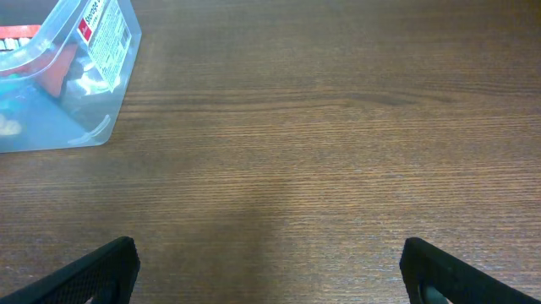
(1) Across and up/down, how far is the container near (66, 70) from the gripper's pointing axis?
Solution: Left by 142 mm and up by 44 mm.
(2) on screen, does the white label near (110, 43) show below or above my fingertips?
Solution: Above.
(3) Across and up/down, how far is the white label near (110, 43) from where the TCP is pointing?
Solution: Left by 141 mm and up by 58 mm.
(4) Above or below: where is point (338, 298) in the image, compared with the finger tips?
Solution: Below.
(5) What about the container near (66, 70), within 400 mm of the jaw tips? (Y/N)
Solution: Y.
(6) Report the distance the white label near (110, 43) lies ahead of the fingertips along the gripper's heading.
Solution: Approx. 185 mm.
